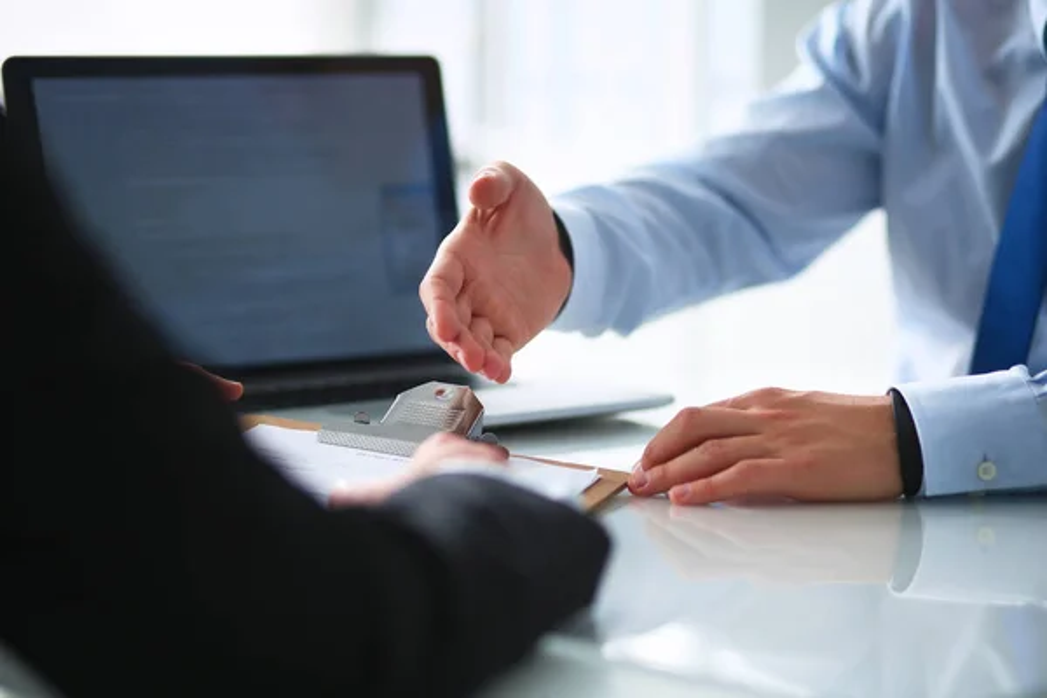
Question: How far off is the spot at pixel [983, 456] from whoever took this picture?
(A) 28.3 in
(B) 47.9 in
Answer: B

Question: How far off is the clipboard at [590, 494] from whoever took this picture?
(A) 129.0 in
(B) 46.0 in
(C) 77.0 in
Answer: B

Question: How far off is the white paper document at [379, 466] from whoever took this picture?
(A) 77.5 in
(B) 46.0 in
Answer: B

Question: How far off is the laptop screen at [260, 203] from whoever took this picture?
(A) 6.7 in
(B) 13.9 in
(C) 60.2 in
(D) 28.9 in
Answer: C

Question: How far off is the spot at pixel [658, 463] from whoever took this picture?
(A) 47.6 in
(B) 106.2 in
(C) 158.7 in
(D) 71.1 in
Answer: A

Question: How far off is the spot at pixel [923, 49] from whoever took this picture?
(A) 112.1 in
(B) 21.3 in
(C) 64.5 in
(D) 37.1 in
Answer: C

